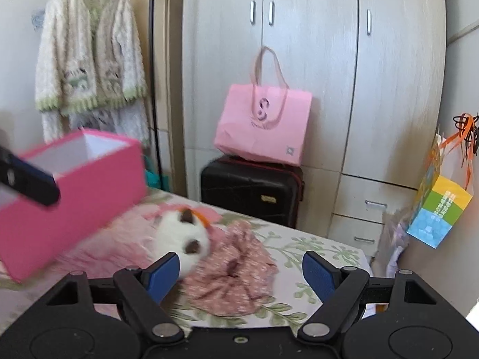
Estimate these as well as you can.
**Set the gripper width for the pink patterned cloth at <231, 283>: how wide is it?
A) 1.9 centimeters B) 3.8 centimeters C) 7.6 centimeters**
C

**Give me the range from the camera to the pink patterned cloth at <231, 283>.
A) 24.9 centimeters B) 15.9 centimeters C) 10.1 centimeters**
A

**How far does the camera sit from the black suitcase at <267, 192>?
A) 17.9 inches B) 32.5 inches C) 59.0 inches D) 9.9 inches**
B

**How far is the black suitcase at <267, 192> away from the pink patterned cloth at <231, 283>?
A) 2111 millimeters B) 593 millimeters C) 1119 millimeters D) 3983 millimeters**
B

